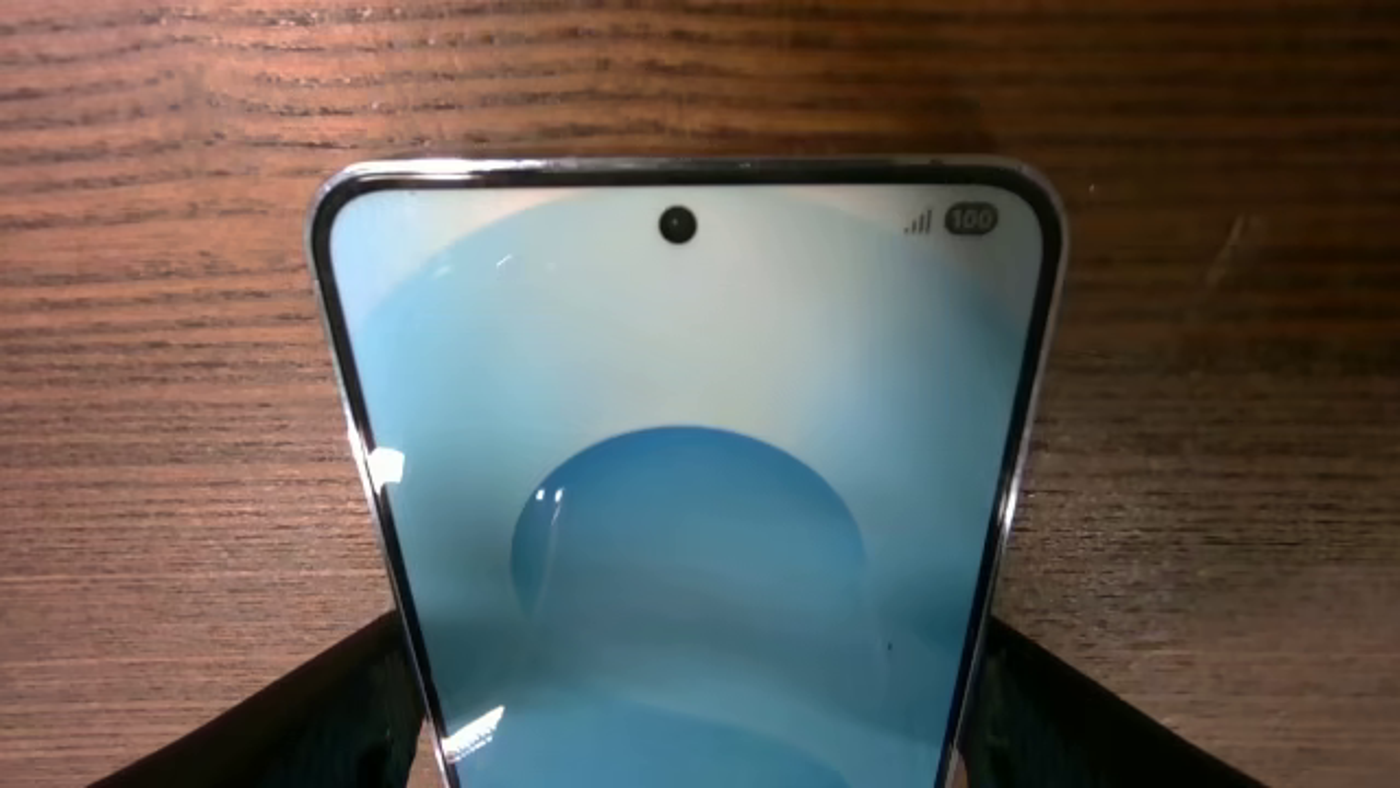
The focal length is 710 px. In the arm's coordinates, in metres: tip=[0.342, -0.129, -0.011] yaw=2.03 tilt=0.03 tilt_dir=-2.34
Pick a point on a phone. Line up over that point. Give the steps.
Phone: at (687, 360)
Spot straight below the gripper: (694, 648)
Gap right in the image ≈ -0.001 m
Gap up in the image ≈ 0.044 m
Image right, in the arm's axes = (cos(yaw), sin(yaw)) = (cos(2.03), sin(2.03)) = (-0.443, 0.896)
Image up, in the arm's axes = (-sin(yaw), cos(yaw)) = (-0.896, -0.443)
Move = gap right × image right + gap up × image up = -0.001 × (-0.443, 0.896) + 0.044 × (-0.896, -0.443) = (-0.039, -0.020) m
New position = tip + move = (0.342, -0.129) + (-0.039, -0.020) = (0.303, -0.149) m
Distance to move = √((-0.039)² + (-0.020)²) = 0.044 m
Already lined up (within 0.02 m)? 0.044 ≥ 0.02, so no
